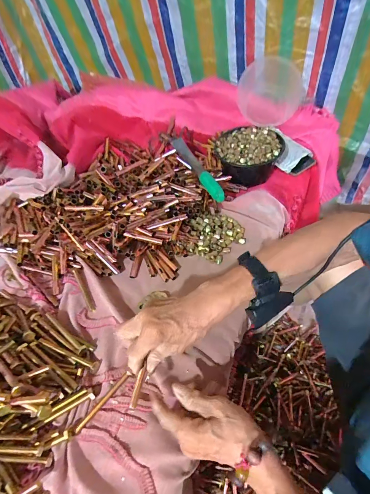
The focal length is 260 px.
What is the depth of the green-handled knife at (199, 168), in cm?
61.9
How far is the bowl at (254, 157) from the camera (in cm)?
66.2
